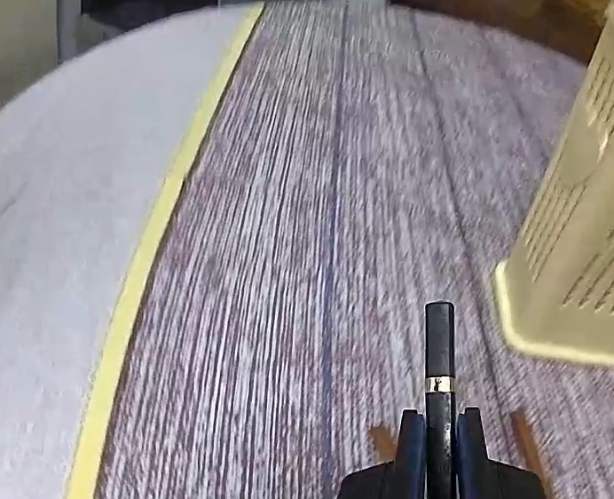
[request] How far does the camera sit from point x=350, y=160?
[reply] 340 millimetres
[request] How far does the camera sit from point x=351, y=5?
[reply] 571 millimetres
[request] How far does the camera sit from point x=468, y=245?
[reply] 297 millimetres
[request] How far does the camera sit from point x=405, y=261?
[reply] 280 millimetres
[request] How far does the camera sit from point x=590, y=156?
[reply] 187 millimetres
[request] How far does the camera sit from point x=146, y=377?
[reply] 212 millimetres
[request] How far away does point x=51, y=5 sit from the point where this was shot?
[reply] 831 millimetres
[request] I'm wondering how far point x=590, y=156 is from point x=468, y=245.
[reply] 116 millimetres
